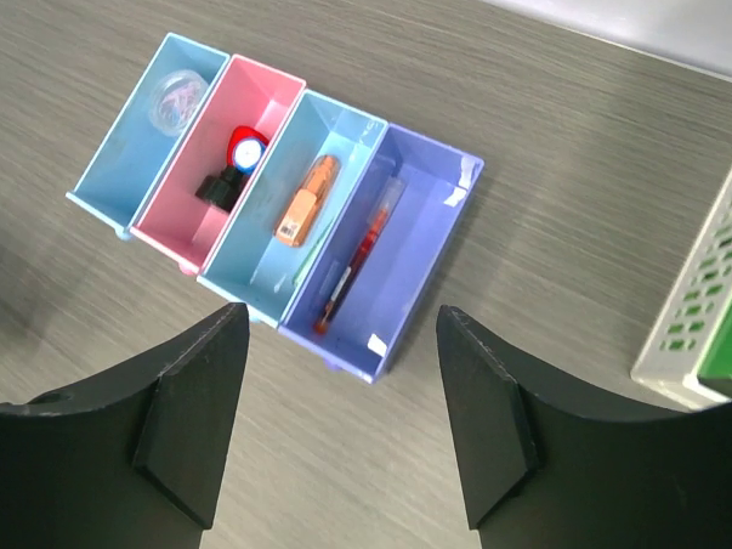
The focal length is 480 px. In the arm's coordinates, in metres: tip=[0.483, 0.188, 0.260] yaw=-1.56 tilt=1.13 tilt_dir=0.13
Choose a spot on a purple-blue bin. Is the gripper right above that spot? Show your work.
Purple-blue bin: at (437, 173)
Where the gripper would land: (415, 351)
Error right in the picture ≈ 0.024 m
Error up in the picture ≈ 0.141 m
Picture right, in the arm's axes = (cos(yaw), sin(yaw)) = (cos(-1.56), sin(-1.56)) = (0.011, -1.000)
Picture up, in the arm's axes = (-sin(yaw), cos(yaw)) = (1.000, 0.011)
Move = error right * picture right + error up * picture up = 0.024 * (0.011, -1.000) + 0.141 * (1.000, 0.011) = (0.141, -0.022) m
Goal = tip + move = (0.483, 0.188) + (0.141, -0.022) = (0.624, 0.166) m
Distance to move = sqrt(0.141^2 + (-0.022)^2) = 0.143 m
Lined up (within 0.02 m)? 0.143 >= 0.02, so no
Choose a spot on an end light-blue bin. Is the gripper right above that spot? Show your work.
End light-blue bin: at (117, 185)
Where the gripper would land: (415, 351)
Error right in the picture ≈ -0.259 m
Error up in the picture ≈ 0.145 m
Picture right, in the arm's axes = (cos(yaw), sin(yaw)) = (cos(-1.56), sin(-1.56)) = (0.011, -1.000)
Picture up, in the arm's axes = (-sin(yaw), cos(yaw)) = (1.000, 0.011)
Move = error right * picture right + error up * picture up = -0.259 * (0.011, -1.000) + 0.145 * (1.000, 0.011) = (0.142, 0.261) m
Goal = tip + move = (0.483, 0.188) + (0.142, 0.261) = (0.625, 0.449) m
Distance to move = sqrt(0.142^2 + 0.261^2) = 0.297 m
Lined up (within 0.02 m)? 0.297 >= 0.02, so no
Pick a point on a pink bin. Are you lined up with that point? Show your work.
Pink bin: at (256, 96)
Where the gripper would land: (415, 351)
Error right in the picture ≈ -0.133 m
Error up in the picture ≈ 0.223 m
Picture right, in the arm's axes = (cos(yaw), sin(yaw)) = (cos(-1.56), sin(-1.56)) = (0.011, -1.000)
Picture up, in the arm's axes = (-sin(yaw), cos(yaw)) = (1.000, 0.011)
Move = error right * picture right + error up * picture up = -0.133 * (0.011, -1.000) + 0.223 * (1.000, 0.011) = (0.222, 0.135) m
Goal = tip + move = (0.483, 0.188) + (0.222, 0.135) = (0.705, 0.323) m
Distance to move = sqrt(0.222^2 + 0.135^2) = 0.260 m
Lined up (within 0.02 m)? 0.260 >= 0.02, so no
